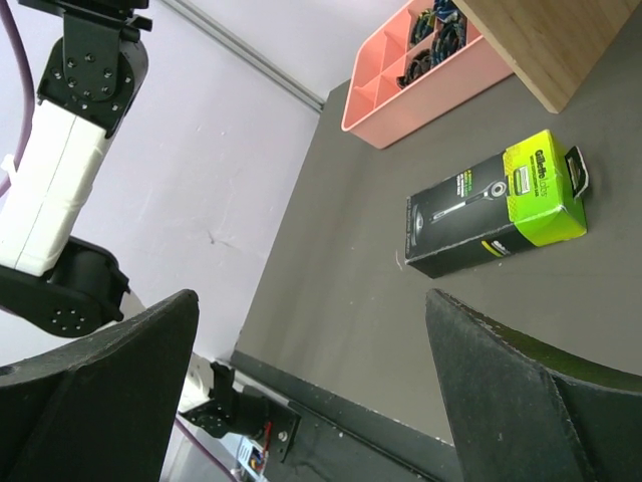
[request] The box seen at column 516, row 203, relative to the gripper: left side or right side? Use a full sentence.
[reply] To grasp the box seen at column 516, row 203, the jaws have to slide right.
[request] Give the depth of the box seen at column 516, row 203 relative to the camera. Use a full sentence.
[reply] The box seen at column 516, row 203 sits 0.383 m from the camera.
